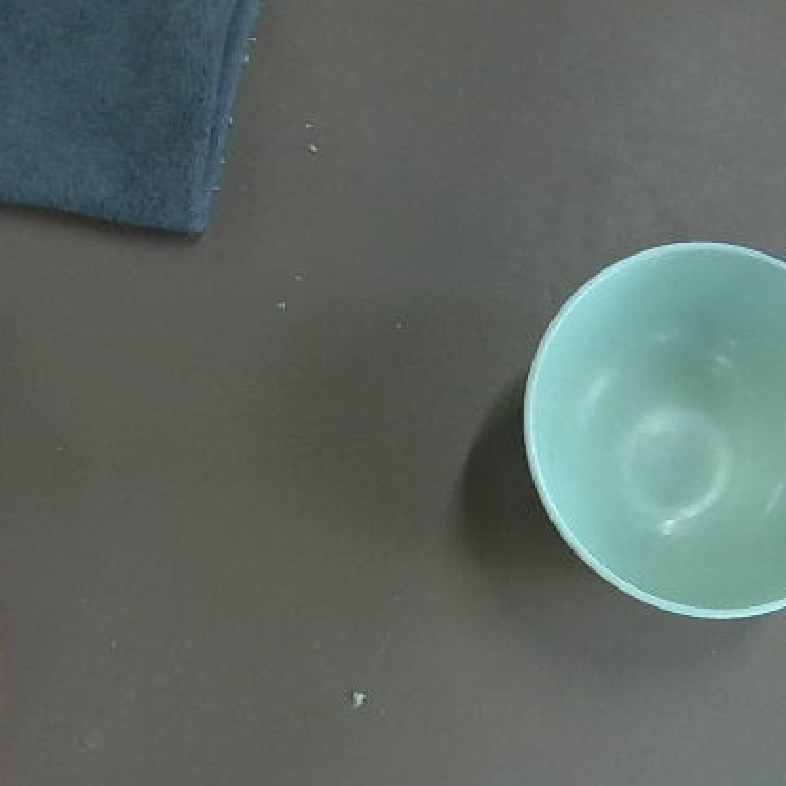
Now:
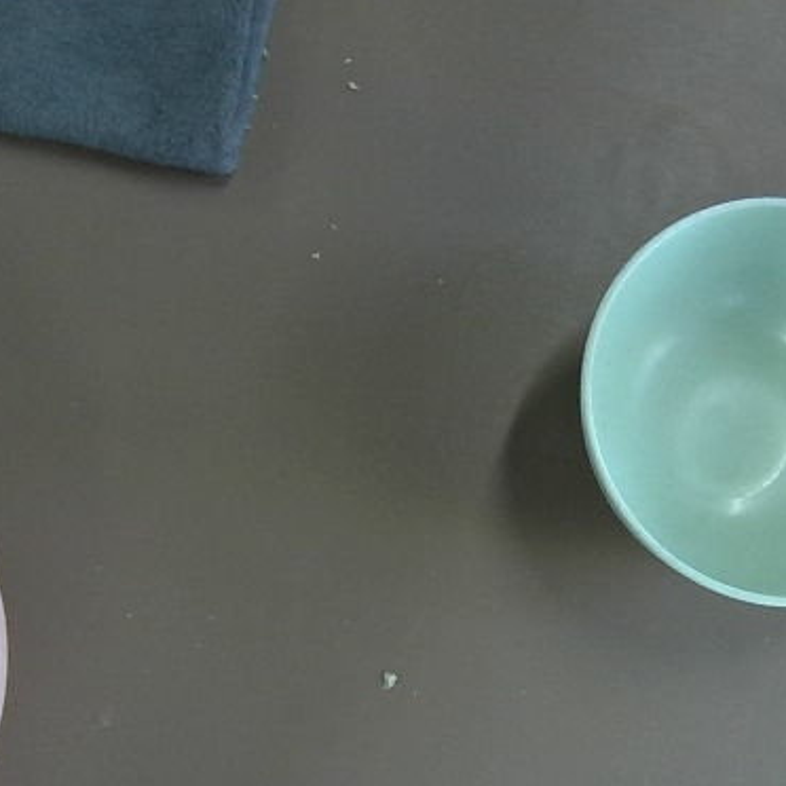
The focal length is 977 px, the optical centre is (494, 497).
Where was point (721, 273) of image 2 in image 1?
[655, 311]
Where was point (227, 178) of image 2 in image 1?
[197, 236]
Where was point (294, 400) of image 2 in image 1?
[264, 439]
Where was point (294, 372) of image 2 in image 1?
[264, 414]
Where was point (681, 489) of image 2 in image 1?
[626, 512]
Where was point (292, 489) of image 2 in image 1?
[263, 522]
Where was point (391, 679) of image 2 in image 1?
[360, 698]
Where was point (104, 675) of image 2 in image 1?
[90, 700]
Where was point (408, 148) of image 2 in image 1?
[366, 204]
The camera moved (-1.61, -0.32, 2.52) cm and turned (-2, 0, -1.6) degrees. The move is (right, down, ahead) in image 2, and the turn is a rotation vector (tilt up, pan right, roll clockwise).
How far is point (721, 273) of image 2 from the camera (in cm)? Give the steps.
Same point in image 1: (655, 311)
Lens distortion: small
Corrected for the turn = (655, 311) rotated by (2, 0, 1.6) degrees = (662, 280)
Disparity in x = 662 − 721 = -59 px
Pixels from centre = 662 − 494 = 168 px
Depth = (focal length × move right − pixels from centre × move ahead) ÷ disparity = (977 × (-1.61) − 168 × 2.52) ÷ (-59) = (-1572.97 − 423.36) ÷ (-59) = -1996.33 ÷ (-59) = 33.8 cm
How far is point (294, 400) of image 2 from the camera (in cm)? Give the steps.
Same point in image 1: (264, 439)
Lens distortion: small
Corrected for the turn = (264, 439) rotated by (2, 0, 1.6) degrees = (266, 398)
Disparity in x = 266 − 294 = -28 px
Pixels from centre = 266 − 494 = -228 px
Depth = (focal length × move right − pixels from centre × move ahead) ÷ disparity = (977 × (-1.61) − (-228) × 2.52) ÷ (-28) = (-1572.97 − (-574.56)) ÷ (-28) = -998.41 ÷ (-28) = 35.7 cm
